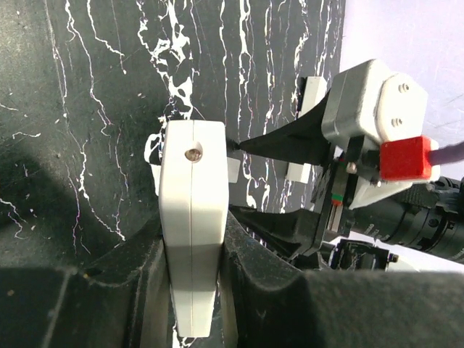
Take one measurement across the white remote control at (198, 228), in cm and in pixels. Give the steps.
Real span ≈ 2.0 cm
Endpoints: (162, 228), (225, 228)
Apparent span = 225 - 162 = 63 px
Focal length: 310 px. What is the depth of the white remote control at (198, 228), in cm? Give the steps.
Depth = focal length × real span / apparent span = 310 × 2.0 / 63 = 9.8 cm
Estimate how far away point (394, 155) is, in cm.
14.9
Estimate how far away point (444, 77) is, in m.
0.57
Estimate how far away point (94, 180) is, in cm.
18.3
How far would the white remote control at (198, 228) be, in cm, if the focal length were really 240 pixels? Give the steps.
Depth = focal length × real span / apparent span = 240 × 2.0 / 63 = 7.6 cm
